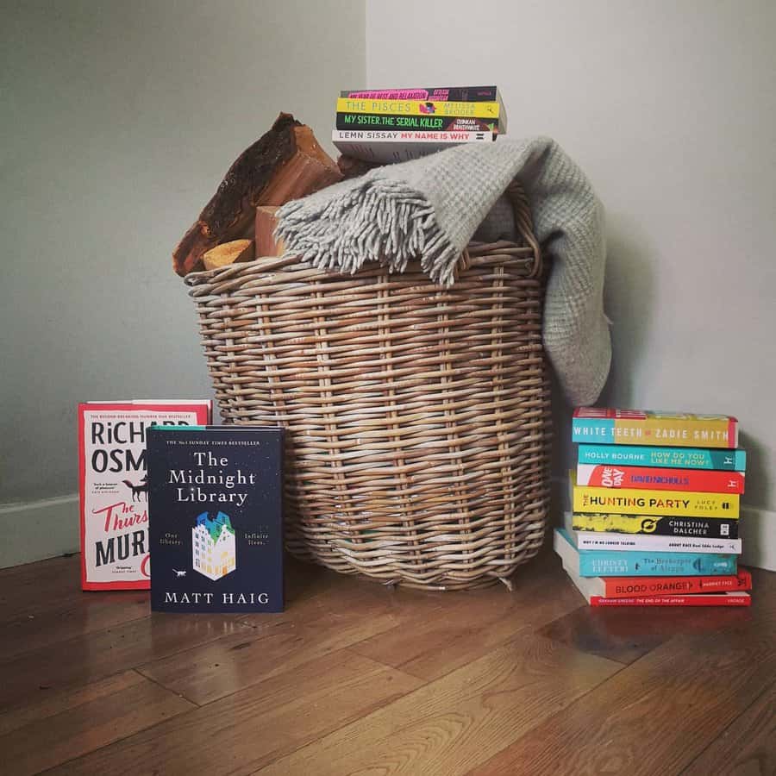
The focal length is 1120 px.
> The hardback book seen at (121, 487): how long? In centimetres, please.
24 cm
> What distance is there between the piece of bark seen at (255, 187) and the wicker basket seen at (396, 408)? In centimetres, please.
36 cm
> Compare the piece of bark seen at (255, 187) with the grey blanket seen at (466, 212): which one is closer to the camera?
the grey blanket
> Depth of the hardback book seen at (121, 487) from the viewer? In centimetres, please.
142 cm
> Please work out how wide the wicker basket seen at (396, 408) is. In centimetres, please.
47 cm
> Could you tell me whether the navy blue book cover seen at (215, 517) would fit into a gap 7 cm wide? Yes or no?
no
